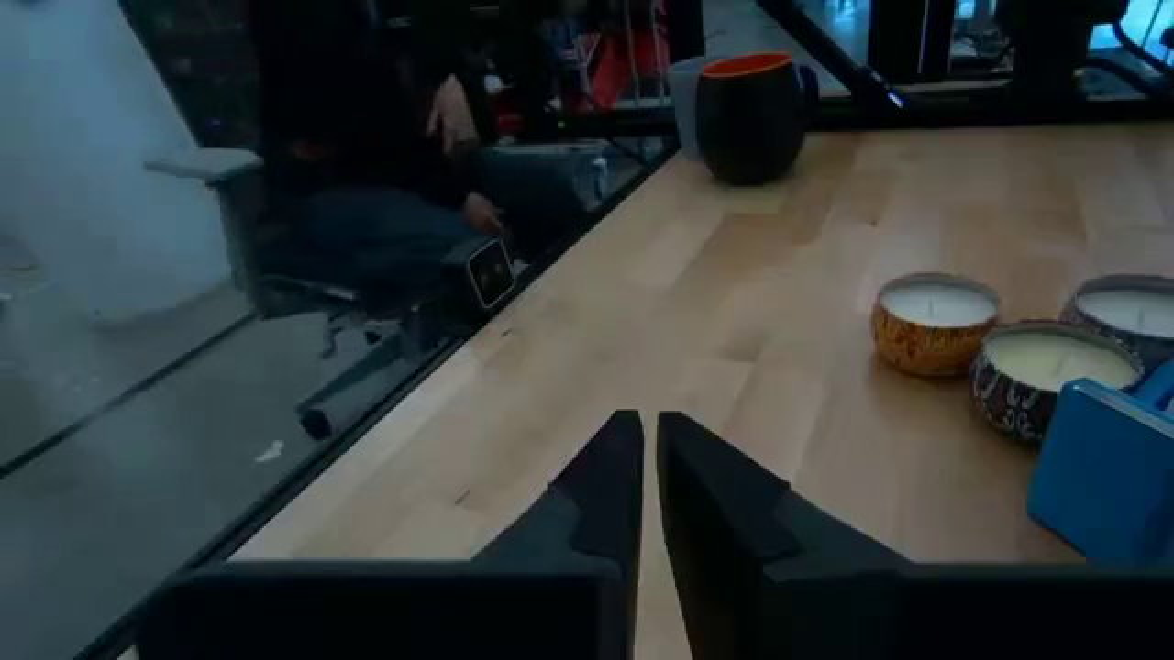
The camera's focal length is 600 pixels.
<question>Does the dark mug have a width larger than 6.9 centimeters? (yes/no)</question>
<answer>yes</answer>
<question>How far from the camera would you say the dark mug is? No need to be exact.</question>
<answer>56 centimeters</answer>
